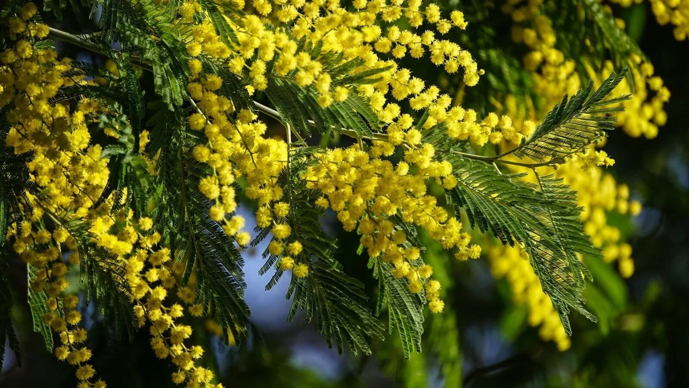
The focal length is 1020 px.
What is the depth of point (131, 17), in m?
0.389
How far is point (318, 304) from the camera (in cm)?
42.6
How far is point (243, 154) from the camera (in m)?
0.393
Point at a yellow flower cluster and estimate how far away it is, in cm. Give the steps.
Location: (236, 157)
Opposite edges: (197, 59), (275, 235)
Span in the image = √((275 - 197)² + (235 - 59)²) = 193 px
Physical span ≈ 7.3 cm
Distance from the camera = focal length × physical span / span in the image = 1020 × 7.3 / 193 = 38.6 cm
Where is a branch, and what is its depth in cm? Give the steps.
Location: (262, 106)
Opposite edges: (48, 34), (551, 161)
Span in the image = √((551 - 48)² + (161 - 34)²) = 519 px
Physical span ≈ 21.3 cm
Distance from the camera = focal length × physical span / span in the image = 1020 × 21.3 / 519 = 41.9 cm
